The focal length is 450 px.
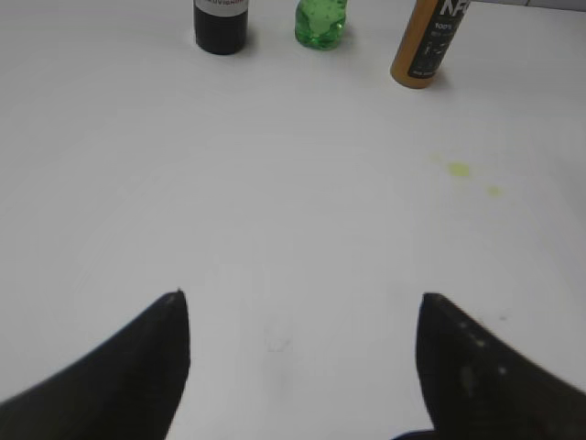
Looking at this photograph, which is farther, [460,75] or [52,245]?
[460,75]

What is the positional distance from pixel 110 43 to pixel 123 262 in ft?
0.92

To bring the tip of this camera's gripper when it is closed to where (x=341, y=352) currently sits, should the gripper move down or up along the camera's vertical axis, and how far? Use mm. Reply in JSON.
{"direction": "down", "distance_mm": 70}

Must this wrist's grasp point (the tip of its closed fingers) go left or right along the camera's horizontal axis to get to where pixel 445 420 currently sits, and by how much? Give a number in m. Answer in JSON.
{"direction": "right", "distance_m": 0.031}

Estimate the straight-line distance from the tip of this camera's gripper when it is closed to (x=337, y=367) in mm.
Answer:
209

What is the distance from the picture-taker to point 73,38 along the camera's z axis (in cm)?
49.7

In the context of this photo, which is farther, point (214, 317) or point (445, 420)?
point (214, 317)

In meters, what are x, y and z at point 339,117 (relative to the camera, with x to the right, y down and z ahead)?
(0.045, -0.091, 0.462)

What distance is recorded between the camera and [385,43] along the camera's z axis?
21.49 inches

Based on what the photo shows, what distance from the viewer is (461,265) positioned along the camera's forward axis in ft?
1.21

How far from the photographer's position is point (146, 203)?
37.8cm

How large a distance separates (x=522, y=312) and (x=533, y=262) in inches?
1.96

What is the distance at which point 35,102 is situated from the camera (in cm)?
43.6

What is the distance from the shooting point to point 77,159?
39.9 centimetres

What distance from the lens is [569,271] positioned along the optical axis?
37.5 cm

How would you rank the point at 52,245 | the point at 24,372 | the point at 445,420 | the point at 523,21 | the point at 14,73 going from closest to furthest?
the point at 445,420
the point at 24,372
the point at 52,245
the point at 14,73
the point at 523,21

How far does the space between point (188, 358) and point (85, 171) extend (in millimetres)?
321

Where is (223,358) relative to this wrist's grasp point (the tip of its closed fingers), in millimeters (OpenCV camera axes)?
(-51, 72, 189)

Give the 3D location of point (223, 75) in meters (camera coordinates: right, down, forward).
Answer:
(-0.077, -0.141, 0.485)

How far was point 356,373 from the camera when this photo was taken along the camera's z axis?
31.1cm

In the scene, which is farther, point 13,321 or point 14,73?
point 14,73

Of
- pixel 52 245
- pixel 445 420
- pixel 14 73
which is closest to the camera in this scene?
pixel 445 420

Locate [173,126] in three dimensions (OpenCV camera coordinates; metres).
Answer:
(-0.117, -0.078, 0.433)

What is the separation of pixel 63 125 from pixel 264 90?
196 millimetres

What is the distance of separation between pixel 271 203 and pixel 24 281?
0.20 m

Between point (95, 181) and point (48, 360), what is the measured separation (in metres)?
0.15

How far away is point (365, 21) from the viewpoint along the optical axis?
570 mm
